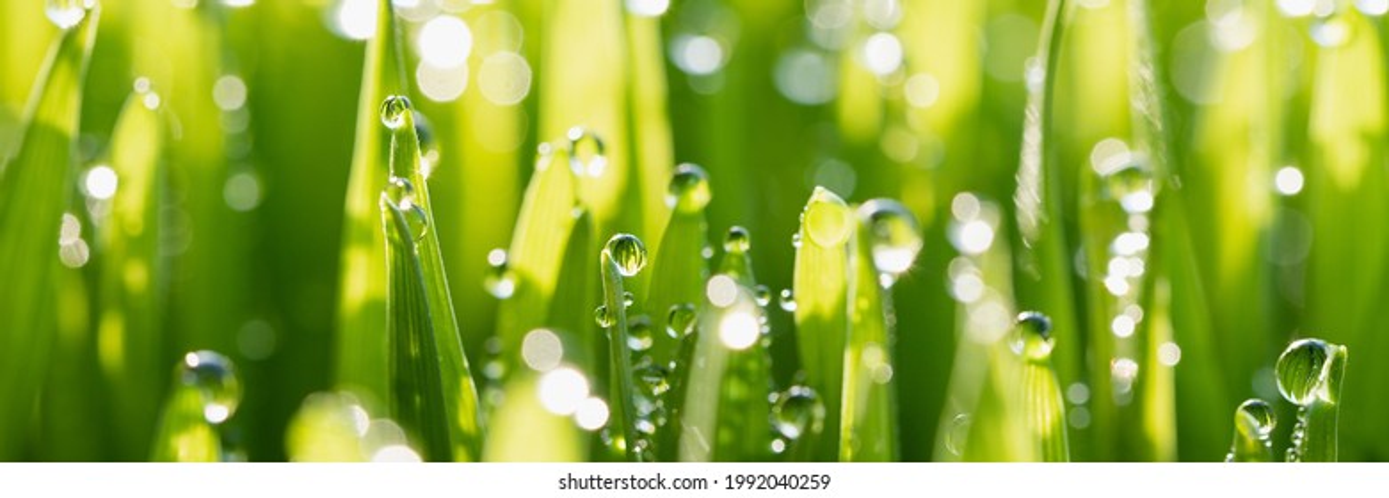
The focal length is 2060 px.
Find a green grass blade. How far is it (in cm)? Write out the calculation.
Pixel: (132, 278)
Edge pixels: (128, 456), (139, 93)
Span in pixels = √((139 - 128)² + (456 - 93)²) = 363 px
True span ≈ 1.7 cm
Distance = focal length · true span / span in pixels = 2060 · 1.7 / 363 = 9.6 cm
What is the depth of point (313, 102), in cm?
11.8
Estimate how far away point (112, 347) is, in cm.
9.6
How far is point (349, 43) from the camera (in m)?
0.120
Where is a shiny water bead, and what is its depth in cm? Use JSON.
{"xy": [891, 235], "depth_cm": 8.7}
